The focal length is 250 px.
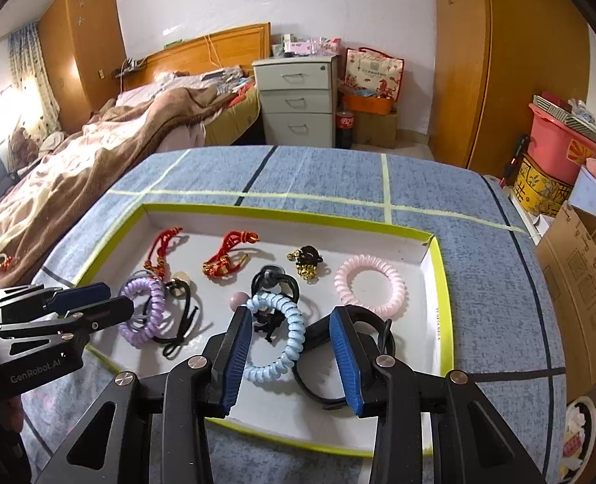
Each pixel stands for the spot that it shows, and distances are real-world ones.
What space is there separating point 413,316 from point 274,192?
187 mm

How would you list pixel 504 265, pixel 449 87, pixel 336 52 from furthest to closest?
1. pixel 336 52
2. pixel 449 87
3. pixel 504 265

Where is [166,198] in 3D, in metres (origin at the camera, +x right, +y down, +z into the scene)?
(-0.166, -0.056, 0.284)

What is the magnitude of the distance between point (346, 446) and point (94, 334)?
0.691 feet

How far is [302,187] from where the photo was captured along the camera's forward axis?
269 millimetres

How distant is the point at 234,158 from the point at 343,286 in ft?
0.832

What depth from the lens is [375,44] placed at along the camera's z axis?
1140 mm

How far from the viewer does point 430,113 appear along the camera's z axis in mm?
1322

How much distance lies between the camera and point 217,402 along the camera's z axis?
0.062 m

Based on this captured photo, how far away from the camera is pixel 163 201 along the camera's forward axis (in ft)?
0.918

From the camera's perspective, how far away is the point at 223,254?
19.9cm

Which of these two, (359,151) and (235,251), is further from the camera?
(359,151)

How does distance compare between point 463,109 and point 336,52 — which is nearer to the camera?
point 463,109

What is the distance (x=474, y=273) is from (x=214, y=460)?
0.780ft

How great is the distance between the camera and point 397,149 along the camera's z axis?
142.5 cm

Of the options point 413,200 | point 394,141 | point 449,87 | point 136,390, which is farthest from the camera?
point 394,141

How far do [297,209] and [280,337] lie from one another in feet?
0.432

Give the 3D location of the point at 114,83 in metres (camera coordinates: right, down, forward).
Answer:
(-1.580, -1.425, 1.421)

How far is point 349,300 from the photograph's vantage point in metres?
0.165

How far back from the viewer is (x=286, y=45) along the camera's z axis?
1195 millimetres

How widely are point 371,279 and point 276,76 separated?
48.14 inches

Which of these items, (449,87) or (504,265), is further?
(449,87)

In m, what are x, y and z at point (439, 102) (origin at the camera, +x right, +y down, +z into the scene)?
(0.810, -0.799, 1.105)
